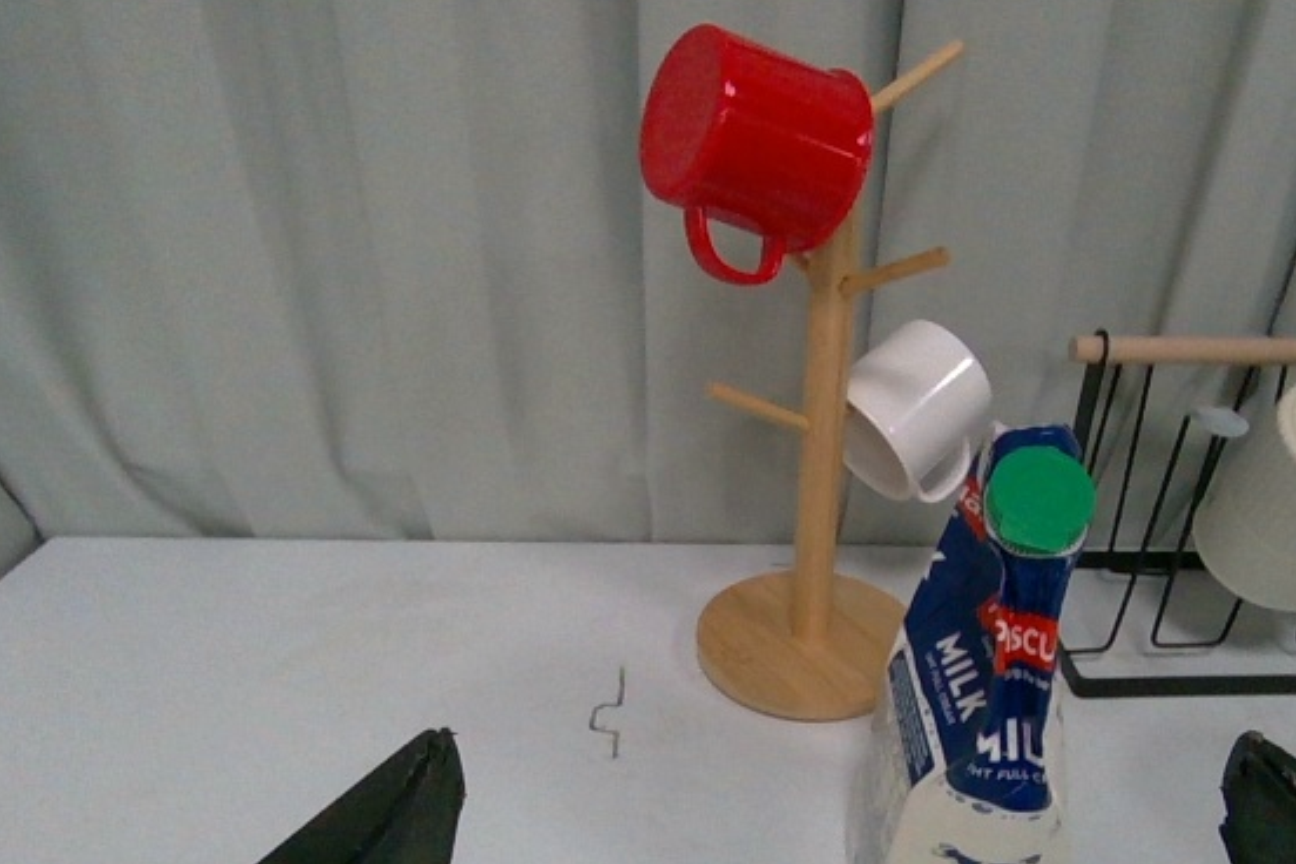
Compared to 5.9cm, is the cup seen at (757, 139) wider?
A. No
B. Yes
B
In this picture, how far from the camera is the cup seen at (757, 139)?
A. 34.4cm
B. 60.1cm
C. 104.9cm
A
